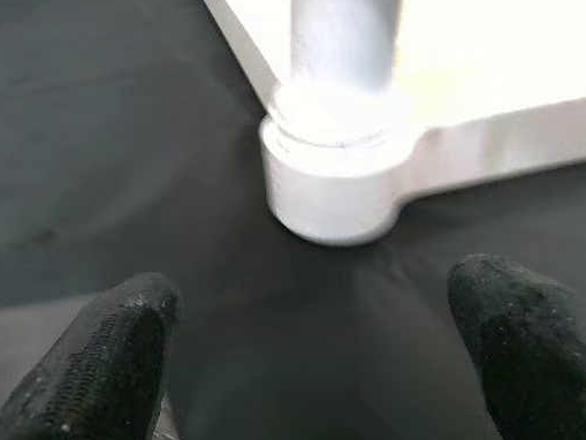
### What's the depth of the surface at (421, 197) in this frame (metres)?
The surface at (421, 197) sits about 0.223 metres away.

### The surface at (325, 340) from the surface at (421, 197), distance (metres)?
Around 0.093 metres, point to point.

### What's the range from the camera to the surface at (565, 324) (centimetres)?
The surface at (565, 324) sits about 6.9 centimetres away.

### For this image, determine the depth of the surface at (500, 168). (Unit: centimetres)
Roughly 22.4 centimetres from the viewpoint.

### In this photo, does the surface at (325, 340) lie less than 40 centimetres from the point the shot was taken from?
Yes.

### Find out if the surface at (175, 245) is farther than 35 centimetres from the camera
No.

